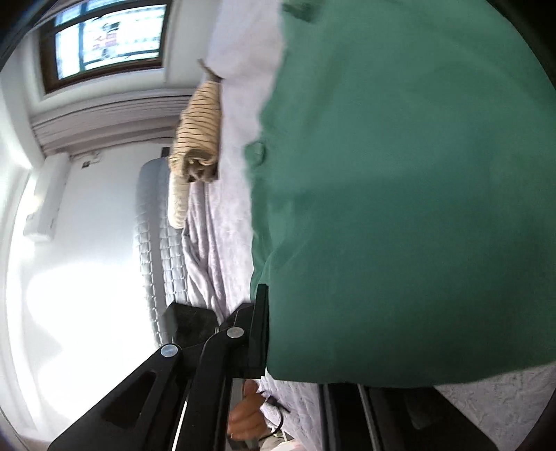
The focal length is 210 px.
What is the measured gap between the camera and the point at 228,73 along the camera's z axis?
0.441 meters

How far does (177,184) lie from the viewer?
3.177ft

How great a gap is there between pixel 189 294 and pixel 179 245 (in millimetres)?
477

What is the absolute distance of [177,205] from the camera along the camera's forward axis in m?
1.023

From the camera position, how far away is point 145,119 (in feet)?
5.010

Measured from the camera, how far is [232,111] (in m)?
0.468

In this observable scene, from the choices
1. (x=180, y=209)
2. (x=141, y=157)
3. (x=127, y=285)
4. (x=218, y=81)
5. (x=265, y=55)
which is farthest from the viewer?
(x=141, y=157)

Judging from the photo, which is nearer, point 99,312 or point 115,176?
point 99,312

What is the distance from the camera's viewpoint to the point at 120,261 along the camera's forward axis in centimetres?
135.8

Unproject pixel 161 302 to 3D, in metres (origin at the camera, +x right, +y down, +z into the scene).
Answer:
(-0.662, 0.399, 1.102)

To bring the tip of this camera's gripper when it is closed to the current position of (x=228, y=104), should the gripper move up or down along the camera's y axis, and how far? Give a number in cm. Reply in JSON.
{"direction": "up", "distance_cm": 39.8}

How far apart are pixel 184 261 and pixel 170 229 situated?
0.810 feet

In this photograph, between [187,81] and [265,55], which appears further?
[187,81]

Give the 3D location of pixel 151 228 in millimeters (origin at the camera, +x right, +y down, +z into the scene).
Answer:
(-814, -42, 1269)

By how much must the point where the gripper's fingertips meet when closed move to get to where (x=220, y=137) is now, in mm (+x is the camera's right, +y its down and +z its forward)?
(-182, -362, 525)

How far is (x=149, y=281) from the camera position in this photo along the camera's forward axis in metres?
1.139

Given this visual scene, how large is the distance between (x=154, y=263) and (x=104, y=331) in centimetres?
76.1

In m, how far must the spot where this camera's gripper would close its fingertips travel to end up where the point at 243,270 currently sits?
0.393

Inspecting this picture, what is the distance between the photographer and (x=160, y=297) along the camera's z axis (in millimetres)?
1114

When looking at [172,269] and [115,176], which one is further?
[115,176]

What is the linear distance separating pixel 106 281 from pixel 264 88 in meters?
1.711

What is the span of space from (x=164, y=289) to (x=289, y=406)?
1.068m

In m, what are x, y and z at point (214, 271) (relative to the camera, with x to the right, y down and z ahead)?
(-0.218, 0.135, 0.762)

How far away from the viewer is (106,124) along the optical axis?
1.347 m

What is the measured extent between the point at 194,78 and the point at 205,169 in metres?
1.401

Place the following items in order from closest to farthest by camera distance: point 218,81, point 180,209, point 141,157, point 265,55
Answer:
point 265,55 < point 218,81 < point 180,209 < point 141,157
